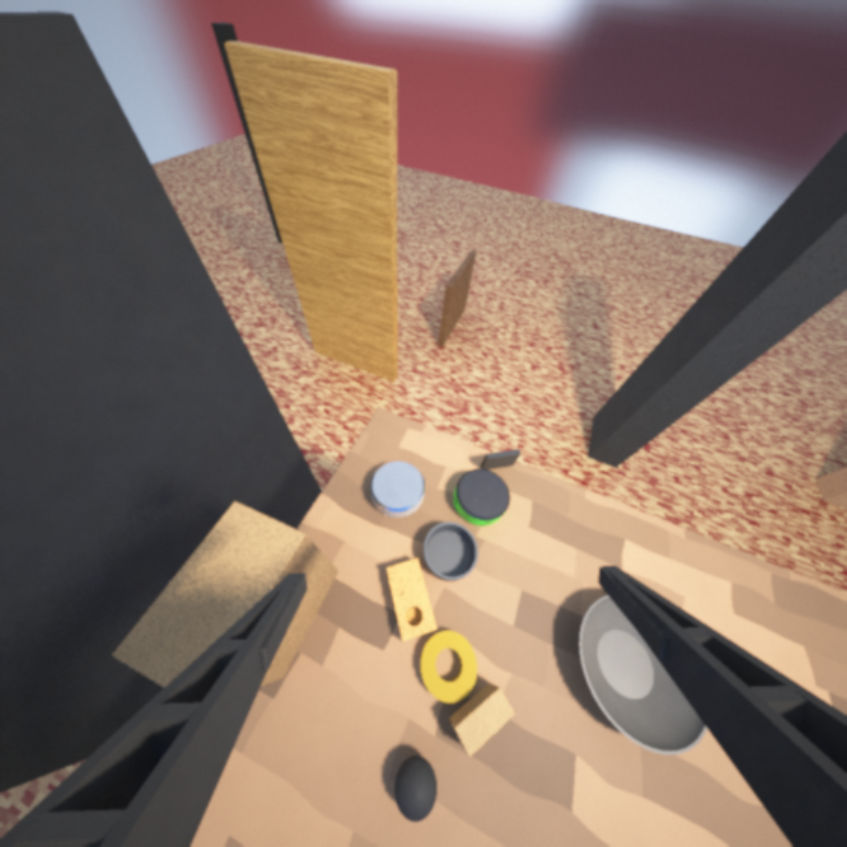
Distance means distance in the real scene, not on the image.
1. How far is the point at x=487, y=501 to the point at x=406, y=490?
12.5 cm.
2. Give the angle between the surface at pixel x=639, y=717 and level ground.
37°.
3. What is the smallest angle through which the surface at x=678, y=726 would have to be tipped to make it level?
45°.
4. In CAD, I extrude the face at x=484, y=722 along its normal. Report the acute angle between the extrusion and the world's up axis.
0°.
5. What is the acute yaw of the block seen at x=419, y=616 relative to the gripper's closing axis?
74°.
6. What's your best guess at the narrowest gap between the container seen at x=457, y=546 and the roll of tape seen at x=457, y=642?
5.6 cm.
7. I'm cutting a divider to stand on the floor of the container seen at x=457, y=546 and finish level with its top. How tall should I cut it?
2.8 cm.
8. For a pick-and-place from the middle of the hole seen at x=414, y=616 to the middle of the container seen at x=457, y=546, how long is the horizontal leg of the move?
9.3 cm.
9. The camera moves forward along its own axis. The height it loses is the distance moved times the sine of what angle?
55°.
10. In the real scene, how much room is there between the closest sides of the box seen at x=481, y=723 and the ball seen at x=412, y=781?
3.5 cm.
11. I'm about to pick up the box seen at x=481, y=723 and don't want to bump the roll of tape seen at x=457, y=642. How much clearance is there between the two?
0.8 cm.
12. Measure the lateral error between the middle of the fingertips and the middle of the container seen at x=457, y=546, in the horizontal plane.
9.8 cm.
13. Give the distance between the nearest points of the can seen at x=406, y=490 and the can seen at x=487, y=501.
4.8 cm.
